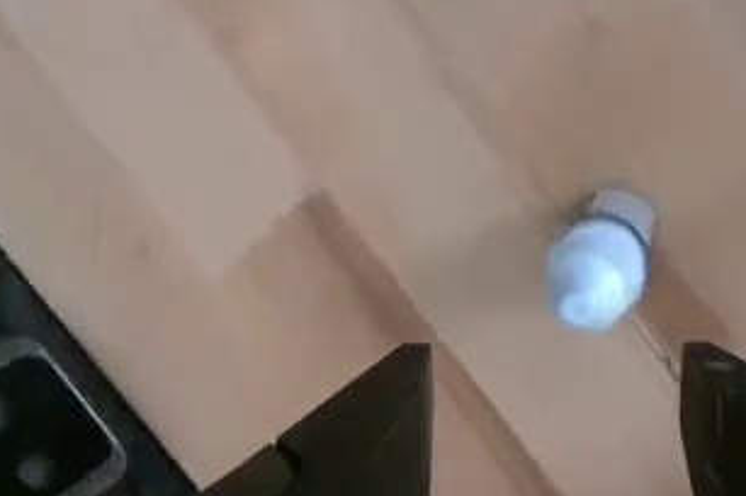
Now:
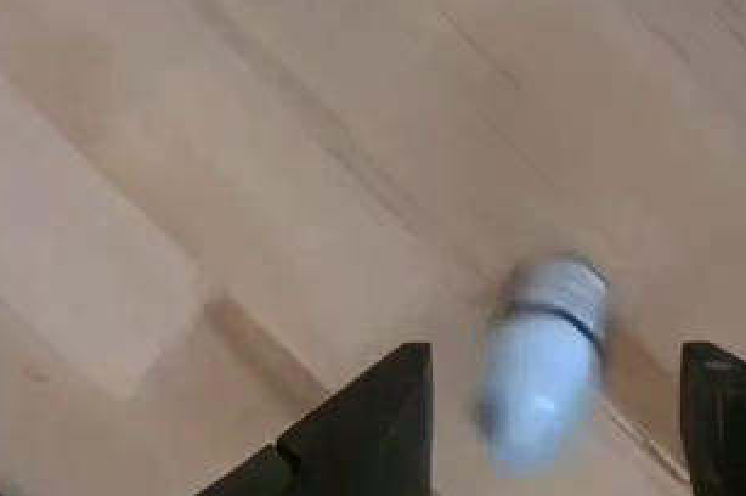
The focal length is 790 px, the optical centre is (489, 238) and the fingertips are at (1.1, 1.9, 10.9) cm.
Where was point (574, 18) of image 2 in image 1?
out of view
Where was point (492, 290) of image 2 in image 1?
[556, 211]
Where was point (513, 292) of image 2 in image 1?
[575, 215]
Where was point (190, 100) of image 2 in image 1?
[325, 21]
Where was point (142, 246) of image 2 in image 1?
[258, 142]
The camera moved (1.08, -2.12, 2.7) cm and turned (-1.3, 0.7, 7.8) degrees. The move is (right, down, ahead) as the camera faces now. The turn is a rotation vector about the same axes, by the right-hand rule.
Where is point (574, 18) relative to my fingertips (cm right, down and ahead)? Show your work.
Same point in image 1: out of view, so can't triangulate
Depth ~ 12.7 cm
Right of the camera = (x - centre x) * depth / focal length = (574 - 489) * 12.7 / 790 = 1.4 cm
Down from the camera = (y - centre y) * depth / focal length = (18 - 238) * 12.7 / 790 = -3.5 cm
From the fingertips = (right, down, depth) - fingertips = (1.4, -3.5, 12.7) - (1.1, 1.9, 10.9) = (0.3, -5.4, 1.8) cm
Would closing now pinch that exact spot? no
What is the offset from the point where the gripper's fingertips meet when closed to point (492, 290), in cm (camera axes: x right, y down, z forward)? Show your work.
Same point in image 1: (556, 211)
Lens distortion: small
Without the rotation = (556, 211) rotated by (1.3, -0.7, -7.8) degrees = (541, 185)
Shift in y = 185 - 290 = -105 px
Pixels from centre = 185 - 238 = -53 px
Depth = (focal length * move down - pixels from centre * move ahead) / shift = (790 * (-2.12) - (-53) * 2.7) / (-105) = (-1674.8 - (-143.1)) / (-105) = -1531.7 / (-105) = 14.6 cm
Right of the camera = (x - centre x) * depth / focal length = (492 - 489) * 14.6 / 790 = 0.1 cm
Down from the camera = (y - centre y) * depth / focal length = (290 - 238) * 14.6 / 790 = 1.0 cm
From the fingertips = (right, down, depth) - fingertips = (0.1, 1.0, 14.6) - (1.1, 1.9, 10.9) = (-1.0, -0.9, 3.7) cm
Would closing now pinch that exact spot? no
